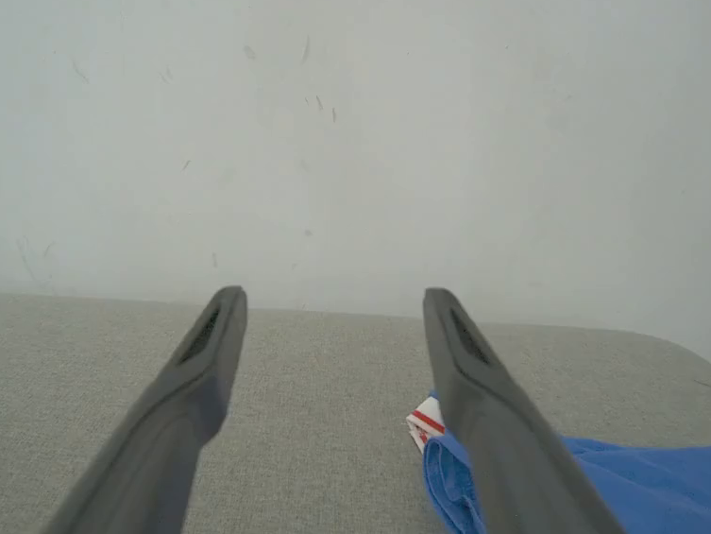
1. What distance separates pixel (0, 457) from the camera?
Roughly 27.8 centimeters.
2. From the camera's point of view, is pixel (434, 146) more than 140 centimeters away? Yes or no?
no
3. distance from camera to pixel (357, 167)?
57.0 centimeters or so.
4. I need to know: is pixel (644, 280) nearer the camera than pixel (607, 44) is? Yes or no?
no
